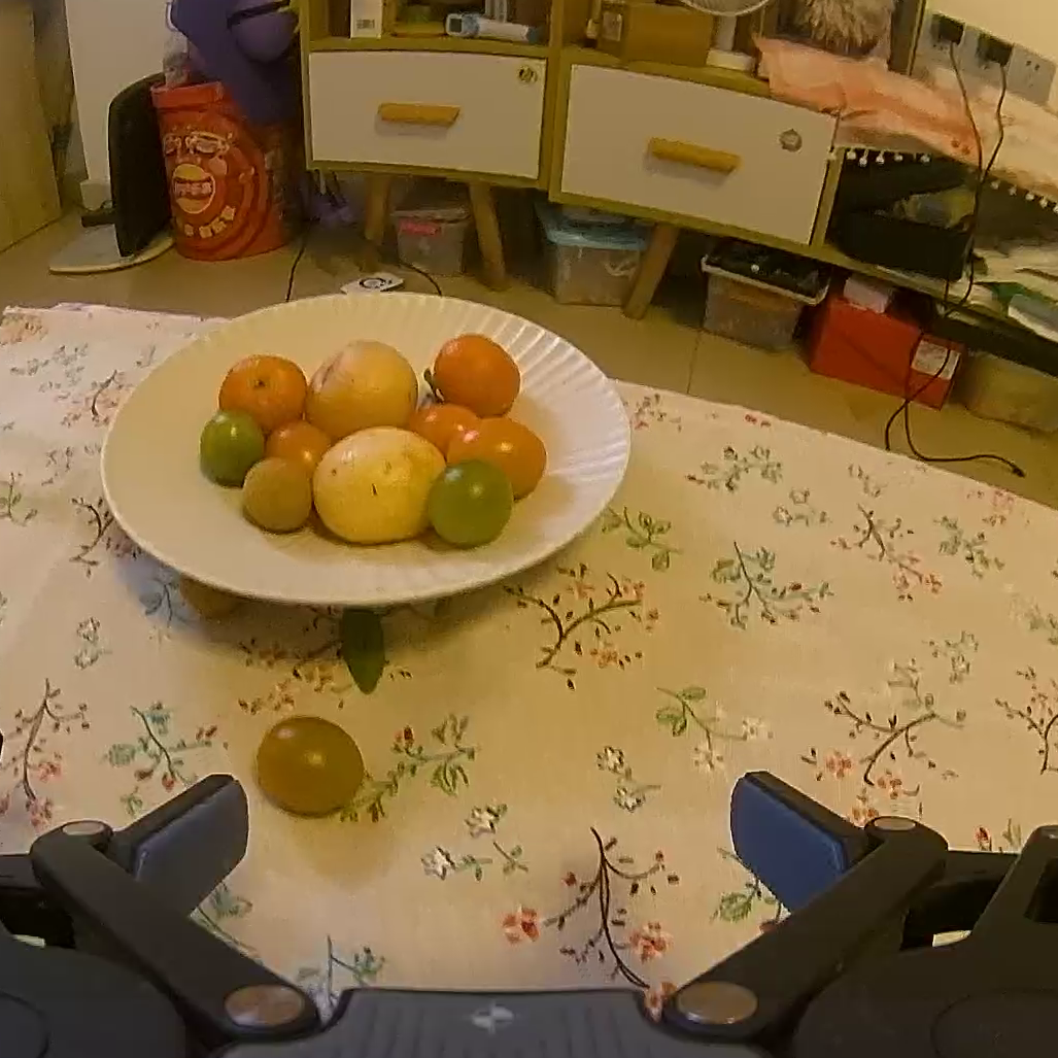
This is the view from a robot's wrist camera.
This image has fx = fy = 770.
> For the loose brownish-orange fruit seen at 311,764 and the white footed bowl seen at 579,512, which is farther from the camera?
the white footed bowl
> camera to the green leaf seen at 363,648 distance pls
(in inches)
10.4in
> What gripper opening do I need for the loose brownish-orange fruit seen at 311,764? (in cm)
3.2cm
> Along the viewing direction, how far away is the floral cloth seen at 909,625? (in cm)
27.5cm
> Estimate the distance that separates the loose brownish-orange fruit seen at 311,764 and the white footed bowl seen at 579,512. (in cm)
12.3cm
